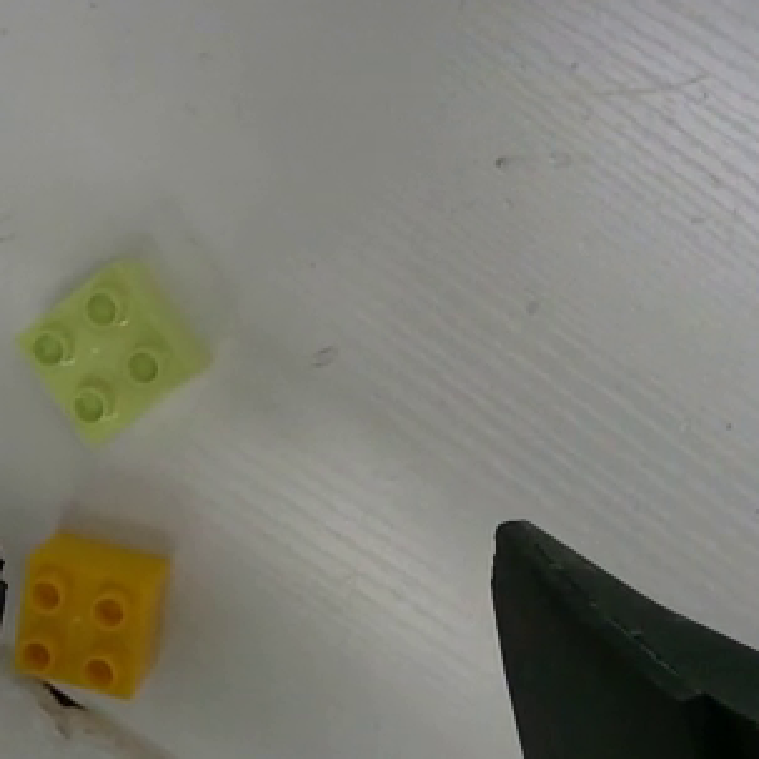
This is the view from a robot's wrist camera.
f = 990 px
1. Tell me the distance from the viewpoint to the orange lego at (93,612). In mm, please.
234 mm from the camera.
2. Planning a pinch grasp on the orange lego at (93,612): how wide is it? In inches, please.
Something like 1.4 in.
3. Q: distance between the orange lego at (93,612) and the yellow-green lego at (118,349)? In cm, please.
Best guess: 6.3 cm.
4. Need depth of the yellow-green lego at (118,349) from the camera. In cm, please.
22.5 cm.
